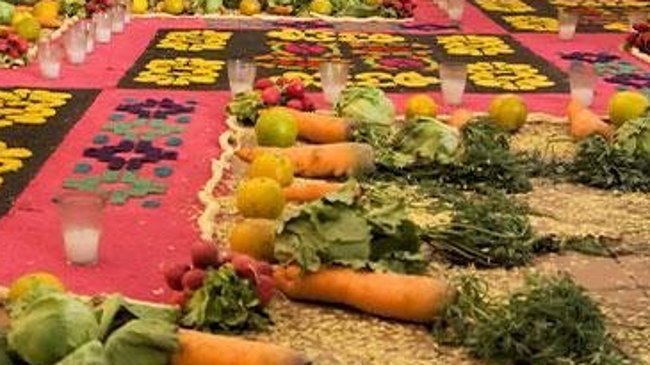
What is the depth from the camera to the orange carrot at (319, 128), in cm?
385.7
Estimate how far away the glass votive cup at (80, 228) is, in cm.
278.5
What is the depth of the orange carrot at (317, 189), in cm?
328.9
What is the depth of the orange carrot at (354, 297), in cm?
253.3
